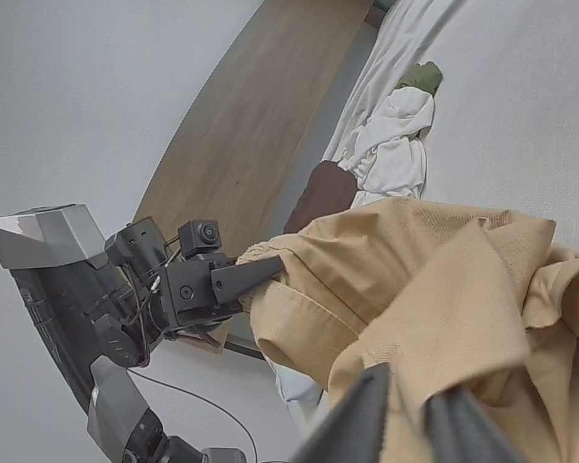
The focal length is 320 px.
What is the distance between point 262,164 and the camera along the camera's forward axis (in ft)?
3.47

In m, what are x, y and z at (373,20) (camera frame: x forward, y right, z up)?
(1.209, 0.318, 0.941)

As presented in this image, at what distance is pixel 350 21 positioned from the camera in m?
1.14

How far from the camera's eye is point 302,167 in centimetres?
110.6

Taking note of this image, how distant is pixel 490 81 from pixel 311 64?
0.95 meters

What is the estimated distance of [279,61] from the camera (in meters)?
1.09

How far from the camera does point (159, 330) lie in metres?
0.35

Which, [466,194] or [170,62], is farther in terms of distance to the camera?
[170,62]

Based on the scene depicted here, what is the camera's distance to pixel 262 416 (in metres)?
1.06

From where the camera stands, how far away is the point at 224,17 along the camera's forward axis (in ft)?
3.77

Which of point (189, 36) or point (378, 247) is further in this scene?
point (189, 36)

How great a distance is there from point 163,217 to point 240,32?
70.5 cm

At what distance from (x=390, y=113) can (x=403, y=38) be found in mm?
407

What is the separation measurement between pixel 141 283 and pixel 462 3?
0.65 metres

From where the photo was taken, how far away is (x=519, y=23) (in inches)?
10.02

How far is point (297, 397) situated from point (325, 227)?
30.8cm

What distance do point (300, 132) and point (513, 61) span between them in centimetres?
86.7

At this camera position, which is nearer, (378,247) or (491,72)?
(378,247)

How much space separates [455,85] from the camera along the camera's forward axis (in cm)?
36.7

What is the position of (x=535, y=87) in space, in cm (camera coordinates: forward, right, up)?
(21.2, 21.7, 13.4)

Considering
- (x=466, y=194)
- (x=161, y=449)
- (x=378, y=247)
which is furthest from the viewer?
(x=161, y=449)

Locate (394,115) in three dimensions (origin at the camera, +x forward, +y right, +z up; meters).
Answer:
(0.461, 0.157, 0.183)

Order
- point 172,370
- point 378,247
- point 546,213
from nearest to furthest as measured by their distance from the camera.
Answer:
point 546,213 < point 378,247 < point 172,370
